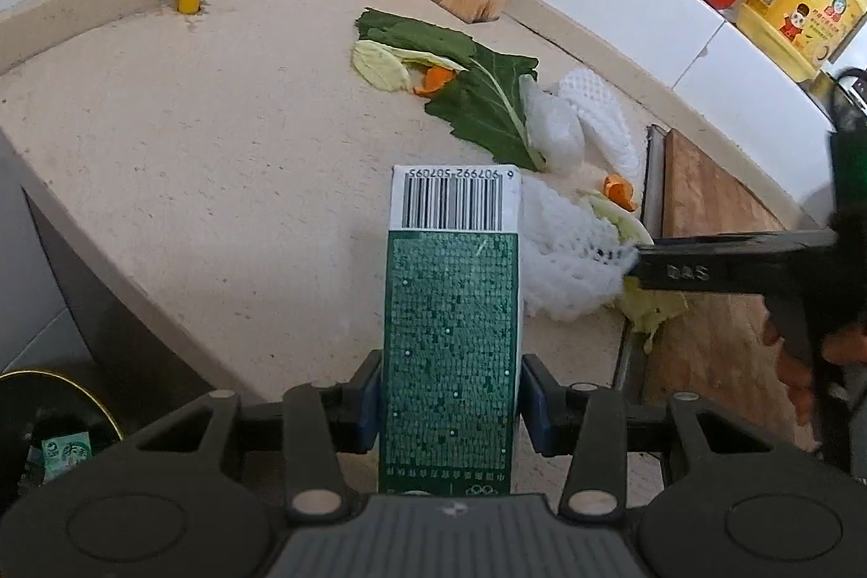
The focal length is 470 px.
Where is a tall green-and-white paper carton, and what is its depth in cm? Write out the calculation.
Position in the image: (450, 321)
Edges: (384, 327), (520, 332)
Size in the image = √((520 − 384)² + (332 − 327)²) = 136 px
Real size ≈ 3.7 cm
Depth = focal length × real size / size in the image = 470 × 3.7 / 136 = 12.8 cm
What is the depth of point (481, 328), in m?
0.124
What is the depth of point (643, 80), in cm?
55.6
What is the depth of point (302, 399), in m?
0.092
